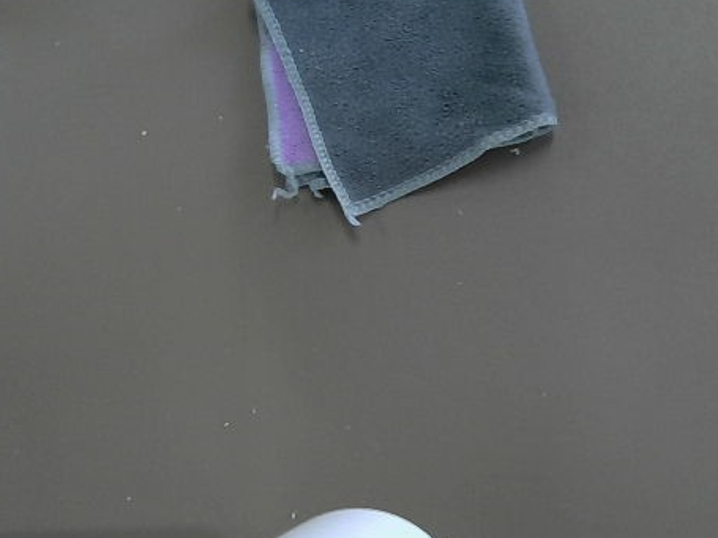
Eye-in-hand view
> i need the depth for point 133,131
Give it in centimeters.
38.5 centimeters.
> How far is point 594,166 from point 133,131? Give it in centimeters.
22.9 centimeters.
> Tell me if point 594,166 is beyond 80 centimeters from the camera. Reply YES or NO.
NO.
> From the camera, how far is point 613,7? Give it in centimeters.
32.6 centimeters.
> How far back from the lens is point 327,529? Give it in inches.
8.6 inches.
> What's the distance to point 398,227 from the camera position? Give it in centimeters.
33.9 centimeters.
